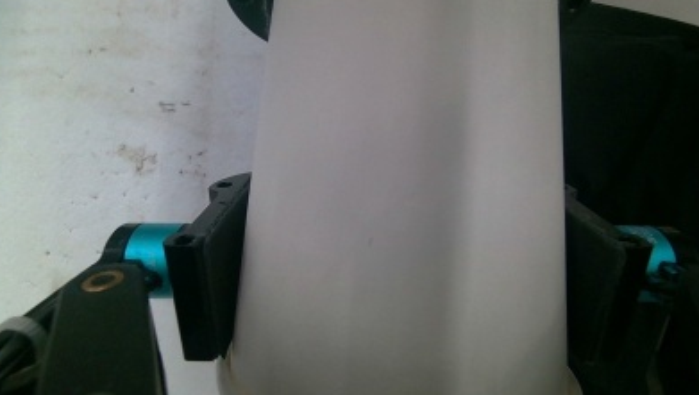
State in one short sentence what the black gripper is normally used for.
It is used to grasp and hold objects.

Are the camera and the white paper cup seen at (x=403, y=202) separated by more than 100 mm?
no

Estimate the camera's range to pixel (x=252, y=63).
~207 mm

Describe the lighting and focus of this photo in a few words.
Dim and slightly soft

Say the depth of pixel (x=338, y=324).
~68 mm

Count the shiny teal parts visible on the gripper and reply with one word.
Two

